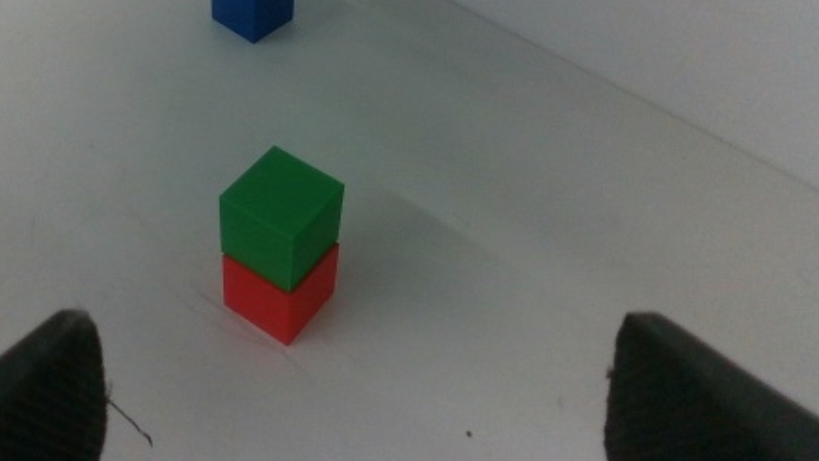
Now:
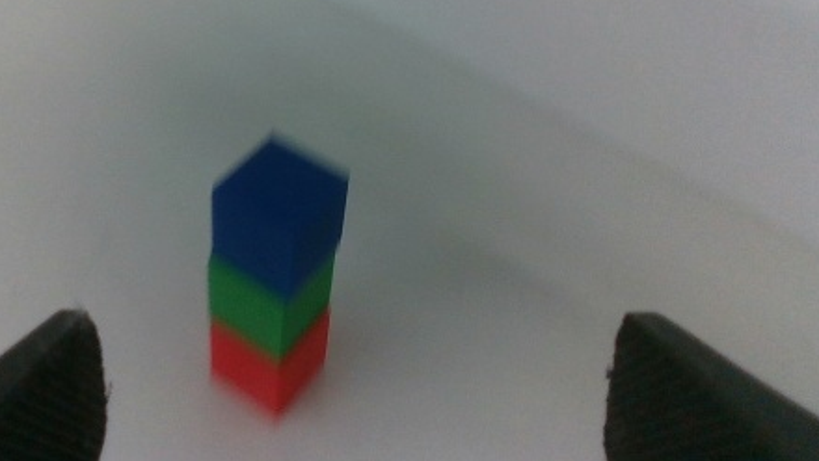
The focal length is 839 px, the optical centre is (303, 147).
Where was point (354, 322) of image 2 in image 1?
[362, 259]
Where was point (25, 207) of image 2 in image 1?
[42, 150]
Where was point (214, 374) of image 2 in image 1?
[228, 308]
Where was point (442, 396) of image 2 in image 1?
[445, 328]
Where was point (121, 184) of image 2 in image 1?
[135, 128]
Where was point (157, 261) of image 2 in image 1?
[171, 201]
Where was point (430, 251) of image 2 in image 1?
[436, 192]
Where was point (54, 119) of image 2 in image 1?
[68, 65]
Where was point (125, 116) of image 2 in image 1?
[137, 61]
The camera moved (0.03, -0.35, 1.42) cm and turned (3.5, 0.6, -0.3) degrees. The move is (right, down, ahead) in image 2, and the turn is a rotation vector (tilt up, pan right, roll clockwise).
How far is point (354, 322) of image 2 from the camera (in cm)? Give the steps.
Match in image 1: (362, 259)
Lens distortion: small
With the camera's turn undone = (362, 259) rotated by (-3.5, -0.6, 0.3) degrees = (353, 312)
Shift in y = 312 − 322 = -10 px
Pixels from centre = 312 − 147 = 165 px
Depth = (focal length × move down − pixels from centre × move ahead) / shift = (839 × (-0.35) − 165 × 1.42) / (-10) = (-293.65 − 234.3) / (-10) = -527.95 / (-10) = 52.8 cm
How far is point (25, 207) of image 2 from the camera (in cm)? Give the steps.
Match in image 1: (42, 150)
Lens distortion: small
With the camera's turn undone = (42, 150) rotated by (-3.5, -0.6, 0.3) degrees = (32, 200)
Shift in x = 32 − 25 = 7 px, too small to triangulate
Depth ≈ 58.6 cm
